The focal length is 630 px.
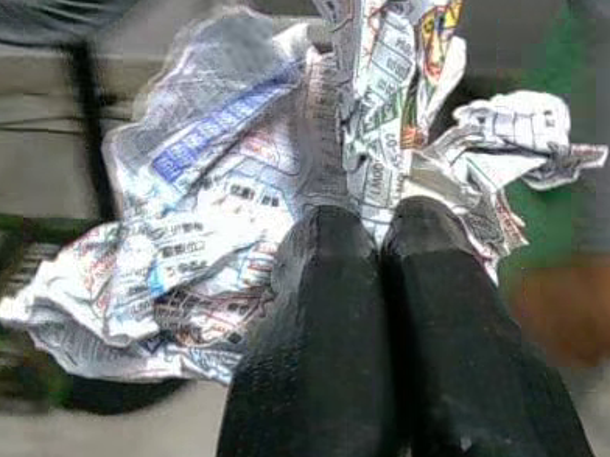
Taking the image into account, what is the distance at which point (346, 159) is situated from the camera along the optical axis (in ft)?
0.320

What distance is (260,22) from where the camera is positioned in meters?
0.129

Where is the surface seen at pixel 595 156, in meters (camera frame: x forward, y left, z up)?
(0.126, -0.059, 0.015)

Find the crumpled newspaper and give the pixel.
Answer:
(338, 154)

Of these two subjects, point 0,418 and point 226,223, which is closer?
point 226,223

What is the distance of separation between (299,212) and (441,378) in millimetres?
61

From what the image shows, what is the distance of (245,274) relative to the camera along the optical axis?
0.384 feet

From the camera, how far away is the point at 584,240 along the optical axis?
54.3cm

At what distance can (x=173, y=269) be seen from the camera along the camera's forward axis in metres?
0.117

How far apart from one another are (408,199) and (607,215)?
48.0 centimetres

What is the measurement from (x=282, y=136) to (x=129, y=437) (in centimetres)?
82.1

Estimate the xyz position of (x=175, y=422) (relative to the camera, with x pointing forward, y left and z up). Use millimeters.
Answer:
(866, 173, -258)

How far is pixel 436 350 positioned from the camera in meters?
0.063

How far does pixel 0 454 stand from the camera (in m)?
0.840

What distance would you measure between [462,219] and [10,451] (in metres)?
0.880

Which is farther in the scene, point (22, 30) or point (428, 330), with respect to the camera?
point (22, 30)

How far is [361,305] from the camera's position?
6.8 cm

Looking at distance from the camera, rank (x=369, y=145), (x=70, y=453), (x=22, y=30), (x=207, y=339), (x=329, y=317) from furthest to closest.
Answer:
(x=70, y=453), (x=22, y=30), (x=207, y=339), (x=369, y=145), (x=329, y=317)
